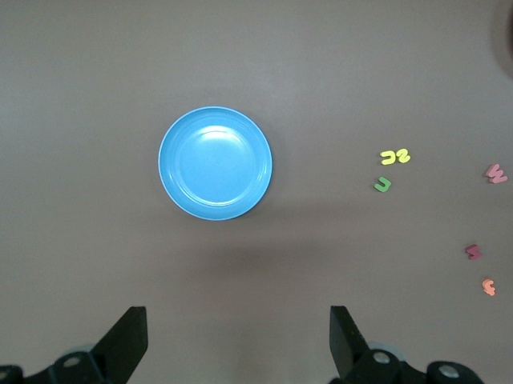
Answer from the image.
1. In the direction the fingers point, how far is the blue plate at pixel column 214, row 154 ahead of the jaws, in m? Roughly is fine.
0.40 m
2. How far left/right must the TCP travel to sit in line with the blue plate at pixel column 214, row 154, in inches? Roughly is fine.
3 in left
